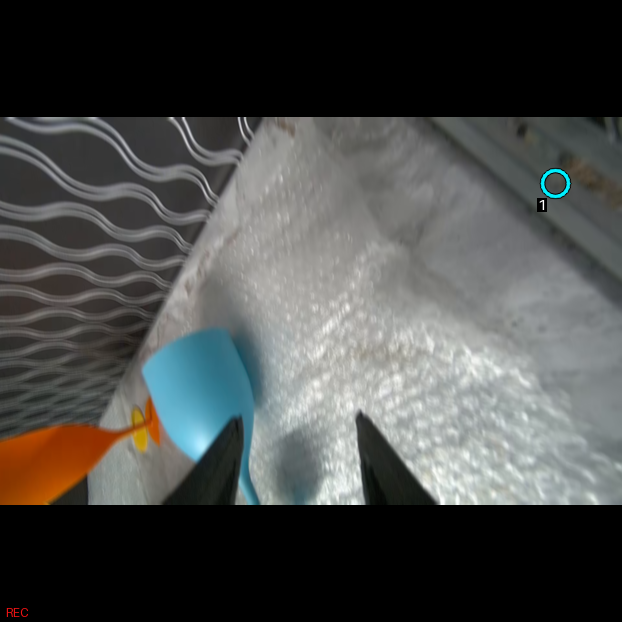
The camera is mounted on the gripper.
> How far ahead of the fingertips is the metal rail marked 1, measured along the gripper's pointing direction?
2 inches
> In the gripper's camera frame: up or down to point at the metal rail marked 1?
up
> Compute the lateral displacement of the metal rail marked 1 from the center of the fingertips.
right: 5 inches
